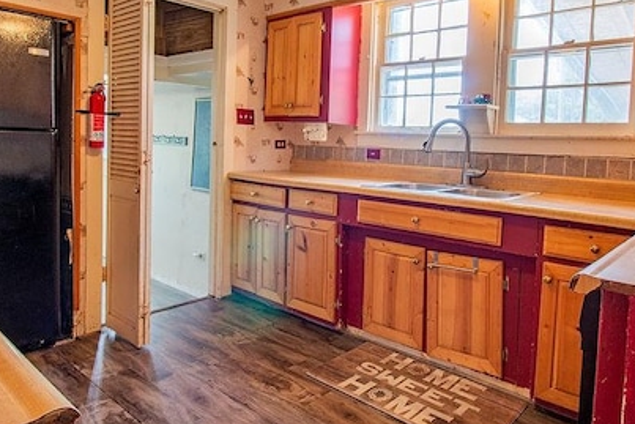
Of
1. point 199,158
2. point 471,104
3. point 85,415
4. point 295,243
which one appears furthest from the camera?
point 199,158

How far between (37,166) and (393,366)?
6.82ft

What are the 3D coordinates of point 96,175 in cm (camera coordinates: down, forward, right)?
(-22, 291, -125)

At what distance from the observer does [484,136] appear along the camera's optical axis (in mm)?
2773

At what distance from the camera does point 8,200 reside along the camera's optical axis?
254 cm

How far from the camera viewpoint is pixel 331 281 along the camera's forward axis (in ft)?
9.64

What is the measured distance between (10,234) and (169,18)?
8.25 ft

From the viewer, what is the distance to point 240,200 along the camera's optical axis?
11.4ft

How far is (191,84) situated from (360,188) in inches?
83.1

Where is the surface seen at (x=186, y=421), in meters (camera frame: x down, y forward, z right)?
(0.83, 2.09, -0.52)

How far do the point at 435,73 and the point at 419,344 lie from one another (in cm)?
164

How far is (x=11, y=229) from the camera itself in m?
2.57

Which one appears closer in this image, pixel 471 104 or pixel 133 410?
pixel 133 410

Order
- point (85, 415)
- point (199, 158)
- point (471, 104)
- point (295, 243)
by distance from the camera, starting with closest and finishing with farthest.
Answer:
point (85, 415), point (471, 104), point (295, 243), point (199, 158)

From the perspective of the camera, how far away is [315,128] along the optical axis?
3.54 m

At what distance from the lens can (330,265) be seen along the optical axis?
2935mm

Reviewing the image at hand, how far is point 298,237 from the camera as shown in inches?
122

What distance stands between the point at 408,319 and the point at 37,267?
1939mm

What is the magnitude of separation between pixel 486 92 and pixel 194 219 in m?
2.46

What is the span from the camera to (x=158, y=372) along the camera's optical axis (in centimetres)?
250

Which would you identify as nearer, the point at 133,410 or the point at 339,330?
the point at 133,410

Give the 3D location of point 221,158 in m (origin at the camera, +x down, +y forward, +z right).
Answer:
(-0.38, 3.51, -0.67)

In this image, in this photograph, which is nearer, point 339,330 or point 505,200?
point 505,200
